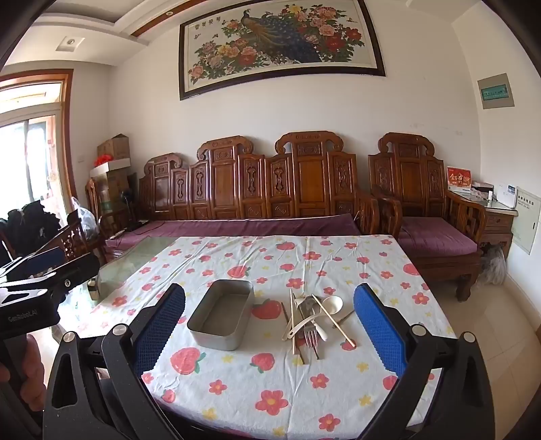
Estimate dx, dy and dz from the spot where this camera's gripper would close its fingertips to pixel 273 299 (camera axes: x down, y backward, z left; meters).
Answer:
(0.164, -0.436, -0.011)

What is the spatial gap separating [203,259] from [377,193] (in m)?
1.113

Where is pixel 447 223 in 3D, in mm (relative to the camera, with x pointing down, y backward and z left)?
(-39, -1114, -1311)

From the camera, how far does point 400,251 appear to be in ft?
2.343

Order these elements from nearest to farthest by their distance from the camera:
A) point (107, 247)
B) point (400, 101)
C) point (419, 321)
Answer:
point (419, 321) < point (400, 101) < point (107, 247)

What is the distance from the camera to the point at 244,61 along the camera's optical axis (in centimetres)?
133.1

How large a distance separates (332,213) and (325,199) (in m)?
0.119

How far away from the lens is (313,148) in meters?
1.470

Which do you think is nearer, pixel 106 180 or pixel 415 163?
pixel 415 163

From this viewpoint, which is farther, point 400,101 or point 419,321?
point 400,101

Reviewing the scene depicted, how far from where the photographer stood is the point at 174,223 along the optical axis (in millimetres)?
1707

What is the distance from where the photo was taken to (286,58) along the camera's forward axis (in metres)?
1.264

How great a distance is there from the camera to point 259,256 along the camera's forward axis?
2.675 ft

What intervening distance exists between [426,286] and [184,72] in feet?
7.607

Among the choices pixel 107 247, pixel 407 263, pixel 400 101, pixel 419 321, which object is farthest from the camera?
pixel 107 247

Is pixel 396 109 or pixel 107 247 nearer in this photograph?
pixel 396 109

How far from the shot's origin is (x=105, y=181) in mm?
1591

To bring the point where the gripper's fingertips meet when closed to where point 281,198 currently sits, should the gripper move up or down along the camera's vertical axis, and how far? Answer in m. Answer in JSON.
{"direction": "up", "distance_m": 0.263}

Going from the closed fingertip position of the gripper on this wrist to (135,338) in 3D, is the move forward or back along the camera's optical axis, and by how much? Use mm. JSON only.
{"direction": "back", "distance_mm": 66}

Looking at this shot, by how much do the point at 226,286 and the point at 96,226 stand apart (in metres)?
1.809

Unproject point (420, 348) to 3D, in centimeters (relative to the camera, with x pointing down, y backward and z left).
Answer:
(4.5, -5.3, -5.7)

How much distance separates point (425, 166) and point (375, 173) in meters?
0.456

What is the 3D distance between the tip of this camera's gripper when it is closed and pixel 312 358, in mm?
344

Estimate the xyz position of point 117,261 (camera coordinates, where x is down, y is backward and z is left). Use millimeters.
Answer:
(168, -860, 785)

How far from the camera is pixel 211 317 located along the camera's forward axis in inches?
19.98

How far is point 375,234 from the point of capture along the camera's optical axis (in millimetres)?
953

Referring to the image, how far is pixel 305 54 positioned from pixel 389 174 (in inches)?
46.10
